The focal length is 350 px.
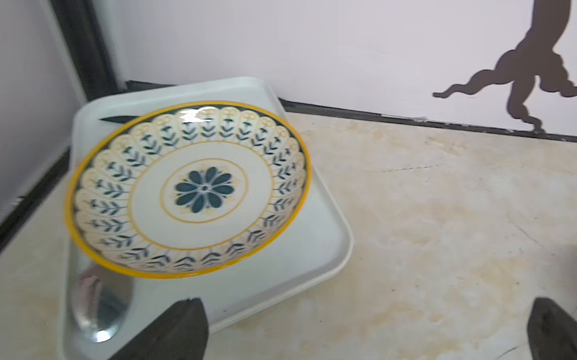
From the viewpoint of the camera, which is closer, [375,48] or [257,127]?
[257,127]

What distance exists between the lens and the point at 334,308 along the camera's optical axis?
298 mm

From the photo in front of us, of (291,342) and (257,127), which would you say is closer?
(291,342)

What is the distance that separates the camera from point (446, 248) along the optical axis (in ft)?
1.08

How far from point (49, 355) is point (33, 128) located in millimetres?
253

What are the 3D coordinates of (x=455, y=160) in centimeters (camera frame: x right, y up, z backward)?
(21.3, 2.2, -41.2)

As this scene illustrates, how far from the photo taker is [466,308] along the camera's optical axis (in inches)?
11.48

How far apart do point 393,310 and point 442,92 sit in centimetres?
30.8

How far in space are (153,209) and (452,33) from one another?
0.40 m

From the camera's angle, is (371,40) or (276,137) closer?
(276,137)

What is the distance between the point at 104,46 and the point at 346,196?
367 millimetres

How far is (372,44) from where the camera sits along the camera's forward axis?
17.29 inches

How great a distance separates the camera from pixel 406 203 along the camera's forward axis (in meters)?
0.37

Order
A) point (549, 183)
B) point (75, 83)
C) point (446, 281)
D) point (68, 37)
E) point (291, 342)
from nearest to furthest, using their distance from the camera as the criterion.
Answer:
point (291, 342)
point (446, 281)
point (549, 183)
point (68, 37)
point (75, 83)

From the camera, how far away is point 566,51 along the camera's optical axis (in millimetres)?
400

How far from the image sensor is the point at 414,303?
11.64 inches

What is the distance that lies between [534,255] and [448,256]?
9.3 centimetres

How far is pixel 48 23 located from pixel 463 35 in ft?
1.64

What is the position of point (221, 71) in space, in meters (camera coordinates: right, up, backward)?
(-0.091, 0.147, -0.503)

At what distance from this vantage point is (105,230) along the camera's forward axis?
322 millimetres

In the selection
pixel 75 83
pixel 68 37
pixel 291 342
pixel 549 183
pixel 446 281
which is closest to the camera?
pixel 291 342

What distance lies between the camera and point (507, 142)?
0.43 metres

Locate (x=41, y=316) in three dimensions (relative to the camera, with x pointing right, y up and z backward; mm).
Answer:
(-165, -84, -297)
